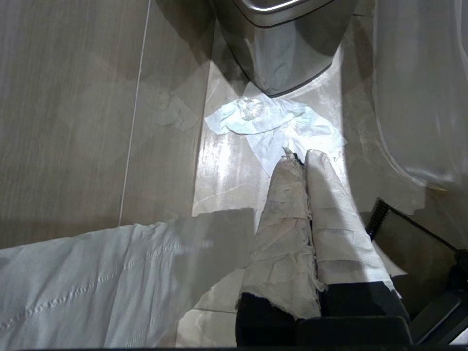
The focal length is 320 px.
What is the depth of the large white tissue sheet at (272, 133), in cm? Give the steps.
Actual span ≈ 13.5 cm
Edges: (255, 156), (297, 102)
Span in pixels = sqrt((297 - 255)^2 + (156 - 102)^2) = 68 px
Distance from the camera = focal length * actual span / span in pixels = 320 * 13.5 / 68 = 63.5 cm
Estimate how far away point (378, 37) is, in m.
0.65
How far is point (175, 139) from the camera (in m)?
0.50
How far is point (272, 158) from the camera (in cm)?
63.4
